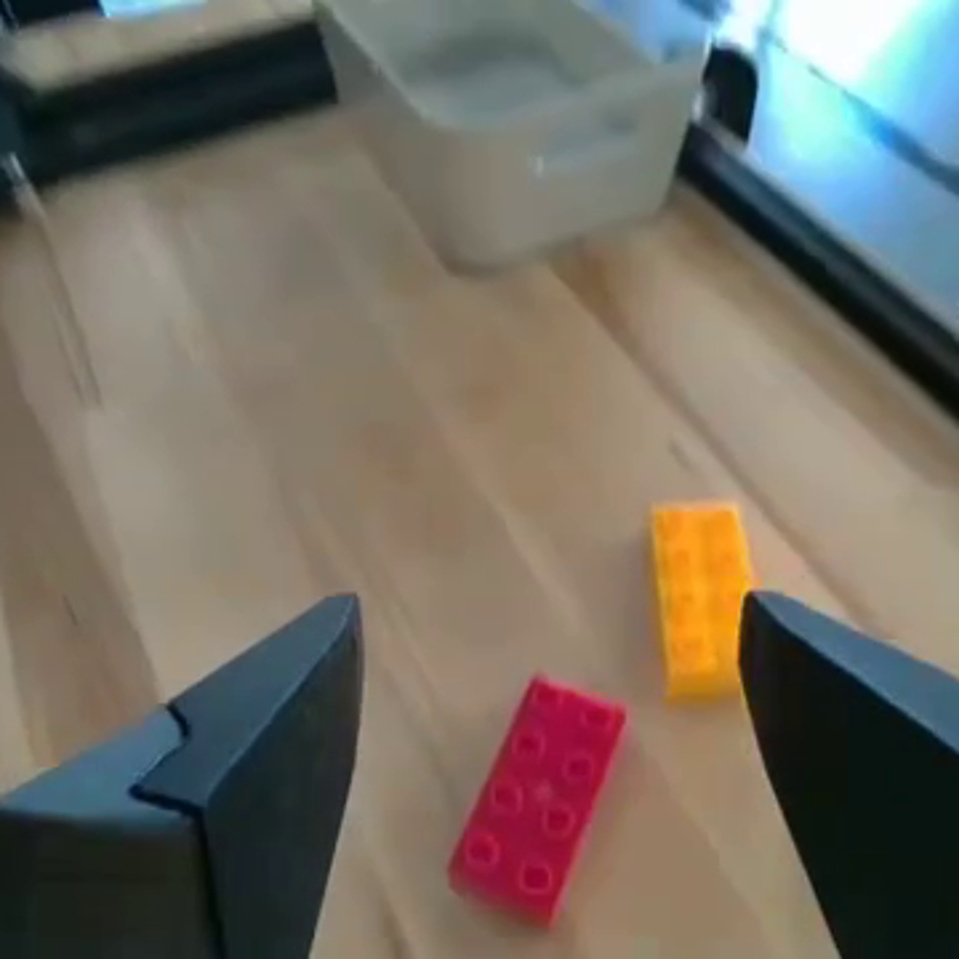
Setting something down next to the red block @ (542,789) but not between the orange block @ (696,600) and the red block @ (542,789), which side of the red block @ (542,789) should it go, left or right? -> Left.
If the image is turned a quarter turn clockwise, does the orange block @ (696,600) end up higher or lower than the red block @ (542,789)? -> Lower.
